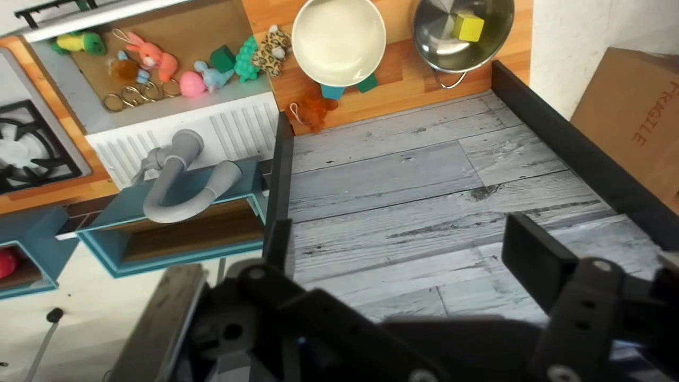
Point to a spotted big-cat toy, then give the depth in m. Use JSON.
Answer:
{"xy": [271, 51], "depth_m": 0.538}

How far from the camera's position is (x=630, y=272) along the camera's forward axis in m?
0.313

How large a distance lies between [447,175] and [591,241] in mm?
169

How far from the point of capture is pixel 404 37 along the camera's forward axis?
22.08 inches

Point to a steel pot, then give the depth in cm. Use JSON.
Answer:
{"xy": [462, 58], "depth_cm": 55.2}

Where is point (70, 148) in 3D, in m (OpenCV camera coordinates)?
(-0.438, -0.070, 0.636)

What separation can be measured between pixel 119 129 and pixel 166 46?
157mm

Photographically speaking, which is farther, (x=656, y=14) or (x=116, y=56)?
(x=656, y=14)

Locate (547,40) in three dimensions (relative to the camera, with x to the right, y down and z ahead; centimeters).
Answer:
(61.1, -44.0, 113.7)

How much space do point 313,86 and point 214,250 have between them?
11.26 inches

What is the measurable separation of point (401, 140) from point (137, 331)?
500 millimetres

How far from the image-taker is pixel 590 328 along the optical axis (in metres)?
0.084

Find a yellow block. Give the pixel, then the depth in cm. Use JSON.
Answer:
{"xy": [468, 27], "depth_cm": 53.1}

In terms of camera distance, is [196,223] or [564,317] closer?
[564,317]

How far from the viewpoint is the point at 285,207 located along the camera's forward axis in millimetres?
485

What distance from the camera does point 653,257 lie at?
0.316 metres

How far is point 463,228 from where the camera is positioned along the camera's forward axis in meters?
0.398

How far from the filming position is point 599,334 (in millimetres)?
82

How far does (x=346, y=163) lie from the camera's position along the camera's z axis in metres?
0.544

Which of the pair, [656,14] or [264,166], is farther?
[656,14]
